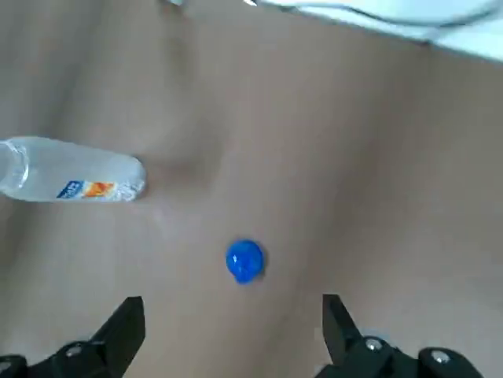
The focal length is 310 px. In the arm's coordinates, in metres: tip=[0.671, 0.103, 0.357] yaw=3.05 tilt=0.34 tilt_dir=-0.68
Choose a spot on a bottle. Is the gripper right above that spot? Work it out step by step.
Bottle: at (42, 169)
Going straight down, the gripper lands at: (310, 238)
Offset right in the picture ≈ -0.314 m
Offset up in the picture ≈ 0.101 m
Picture right, in the arm's axes = (cos(yaw), sin(yaw)) = (cos(3.05), sin(3.05)) = (-0.996, 0.091)
Picture up, in the arm's axes = (-sin(yaw), cos(yaw)) = (-0.091, -0.996)
Move = offset right * picture right + offset up * picture up = -0.314 * (-0.996, 0.091) + 0.101 * (-0.091, -0.996) = (0.304, -0.129) m
New position = tip + move = (0.671, 0.103) + (0.304, -0.129) = (0.975, -0.026) m
Length of the move = sqrt(0.304^2 + (-0.129)^2) = 0.330 m
Lined up (within 0.02 m)? 0.330 >= 0.02, so no
